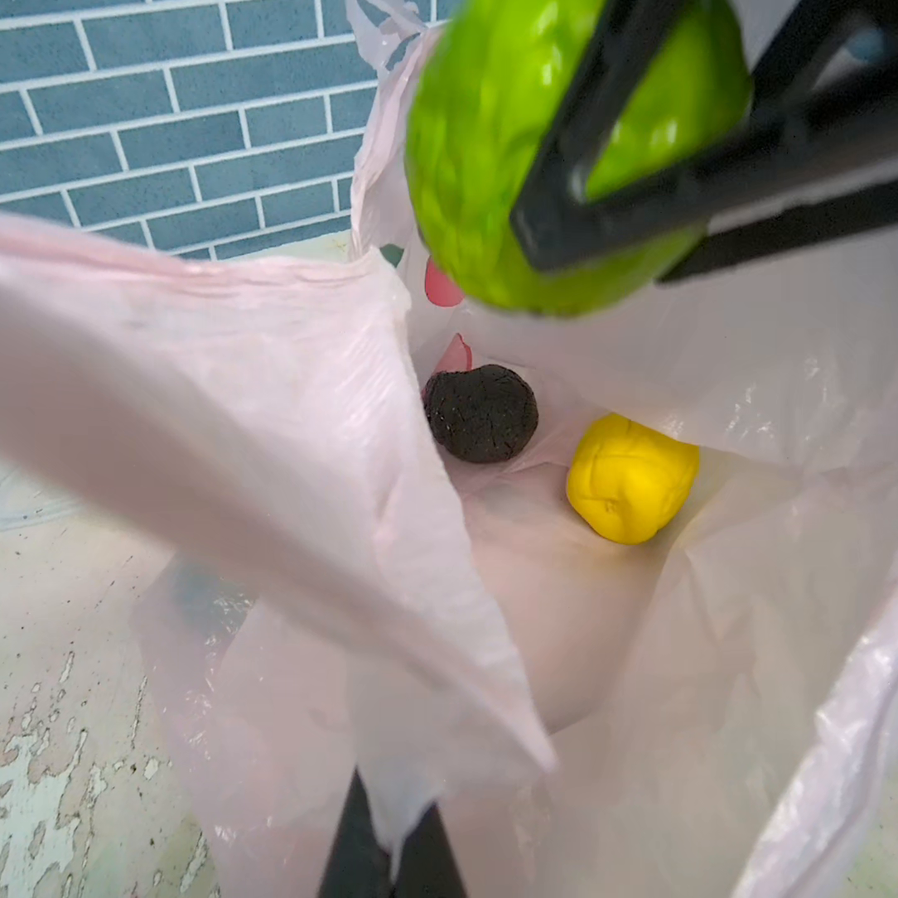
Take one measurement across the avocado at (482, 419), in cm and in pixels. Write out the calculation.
True size ≈ 5.4 cm
Edge pixels: (475, 369), (489, 464)
Size in the image = √((489 − 475)² + (464 − 369)²) = 96 px
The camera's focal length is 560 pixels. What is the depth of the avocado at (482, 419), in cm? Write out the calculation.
Distance = focal length × true size ÷ size in the image = 560 × 5.4 ÷ 96 = 31.5 cm
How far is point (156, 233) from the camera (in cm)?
61.6
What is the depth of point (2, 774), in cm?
26.2
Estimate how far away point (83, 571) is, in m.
0.342
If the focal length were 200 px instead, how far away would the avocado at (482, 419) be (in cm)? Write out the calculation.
Distance = focal length × true size ÷ size in the image = 200 × 5.4 ÷ 96 = 11.2 cm
